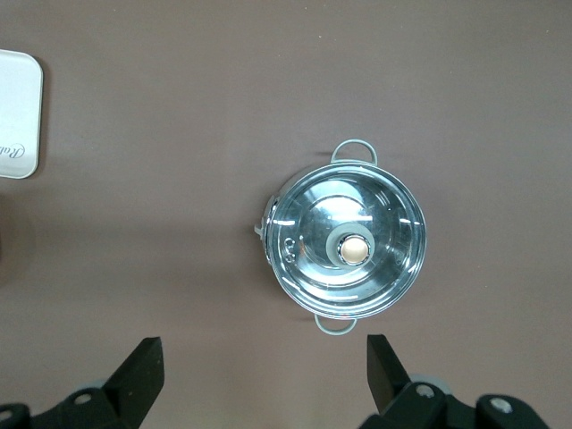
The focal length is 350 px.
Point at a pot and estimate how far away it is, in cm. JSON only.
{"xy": [342, 234], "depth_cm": 48.6}
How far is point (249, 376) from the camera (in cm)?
68.2
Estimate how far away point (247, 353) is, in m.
0.677
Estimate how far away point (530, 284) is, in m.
0.672
